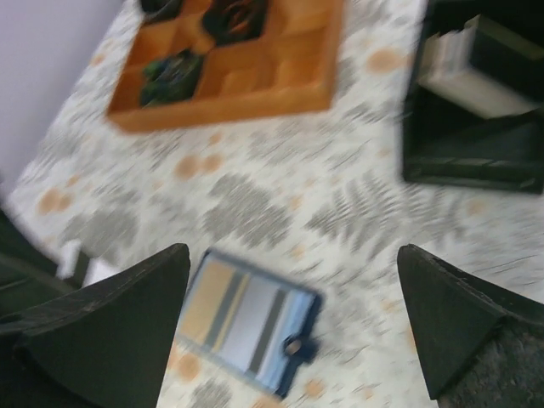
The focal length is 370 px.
> distance the surface at <520, 367> and the surface at <376, 165>
Round it. Spell it out.
Thirty-four centimetres.
> how far is it the surface at <144, 307> to the surface at <308, 273>
Round it. Spell it out.
Twenty-eight centimetres.
> I want the one farther from the camera, the surface at <144, 307> or the surface at <376, 165>.
The surface at <376, 165>.
> Would you say the surface at <110, 333> or the surface at <499, 87> is farther from the camera?
The surface at <499, 87>.
> Say the depth of the surface at <308, 273>. Round it. Spell it out.
Thirty-eight centimetres.
